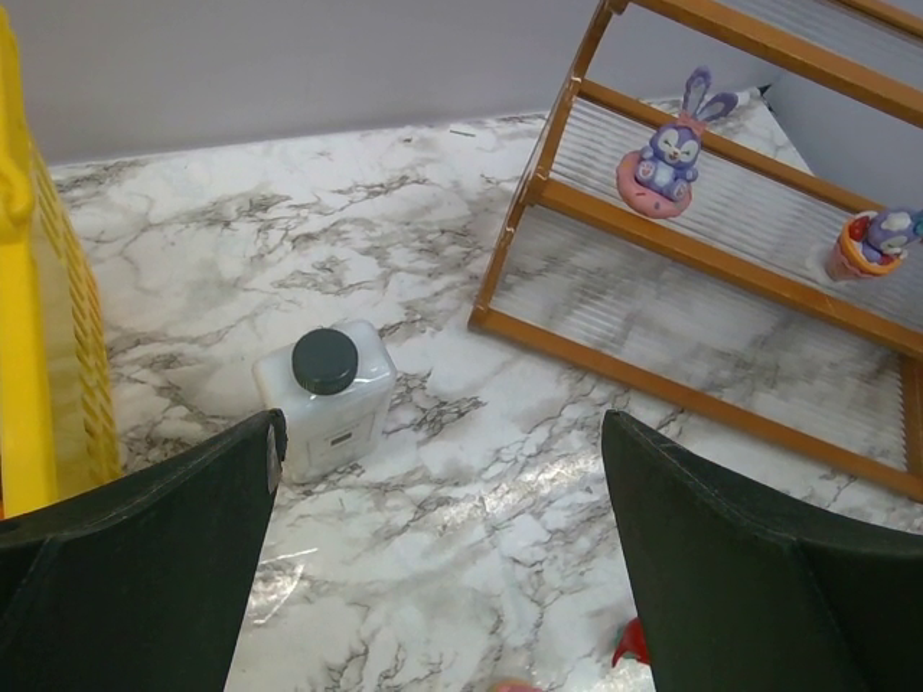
[INFO] the black cap aperture needed: 3.4 cm.
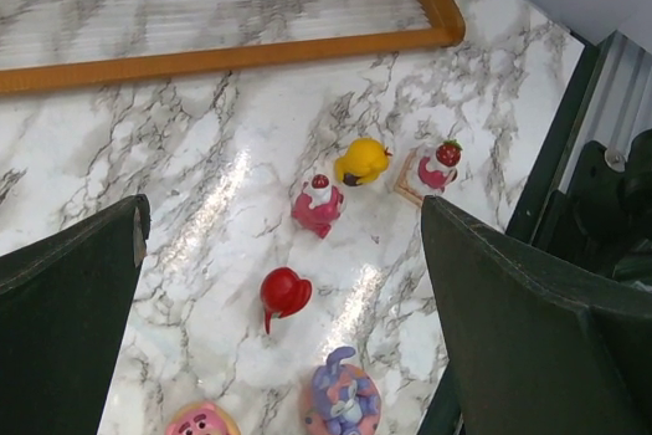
[INFO] the pink toy at <318, 205> aperture needed: 3.7 cm.
